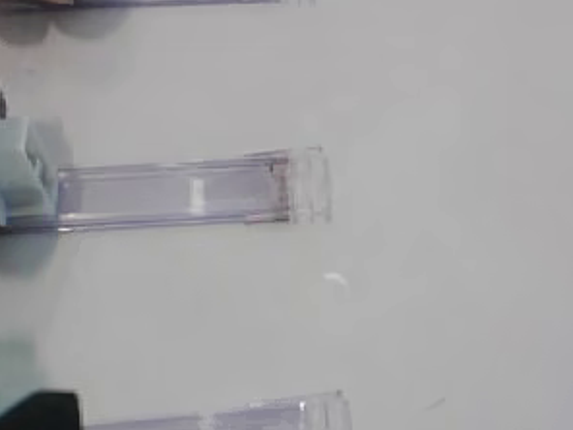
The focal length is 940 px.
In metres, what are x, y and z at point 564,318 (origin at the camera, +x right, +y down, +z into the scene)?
(0.105, 0.039, 0.349)

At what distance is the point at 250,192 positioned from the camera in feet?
1.28

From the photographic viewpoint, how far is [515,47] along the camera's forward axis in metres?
0.45

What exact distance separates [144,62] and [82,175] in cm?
7.1

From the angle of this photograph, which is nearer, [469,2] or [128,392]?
[128,392]

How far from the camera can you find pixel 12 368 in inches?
13.39

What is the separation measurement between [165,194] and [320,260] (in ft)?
0.23

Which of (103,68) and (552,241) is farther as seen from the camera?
(103,68)

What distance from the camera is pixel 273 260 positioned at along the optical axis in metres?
0.37

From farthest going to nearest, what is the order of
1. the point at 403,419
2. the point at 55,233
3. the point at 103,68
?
the point at 103,68, the point at 55,233, the point at 403,419

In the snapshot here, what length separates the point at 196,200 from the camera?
0.39m

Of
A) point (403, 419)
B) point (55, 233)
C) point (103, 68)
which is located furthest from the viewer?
point (103, 68)

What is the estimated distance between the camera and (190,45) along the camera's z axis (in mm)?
448

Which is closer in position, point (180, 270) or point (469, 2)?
point (180, 270)

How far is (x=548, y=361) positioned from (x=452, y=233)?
2.61 inches

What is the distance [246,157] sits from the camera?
0.40 m

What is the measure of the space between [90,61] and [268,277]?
0.479 feet

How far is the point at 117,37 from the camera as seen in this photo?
45.1 centimetres

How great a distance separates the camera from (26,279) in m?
0.36

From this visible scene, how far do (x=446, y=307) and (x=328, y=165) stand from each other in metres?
0.09

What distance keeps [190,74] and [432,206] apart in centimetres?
13.0

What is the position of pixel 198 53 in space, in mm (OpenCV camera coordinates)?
(-40, -74, 445)

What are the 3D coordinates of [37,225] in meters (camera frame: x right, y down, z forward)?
(-0.096, 0.004, 0.377)
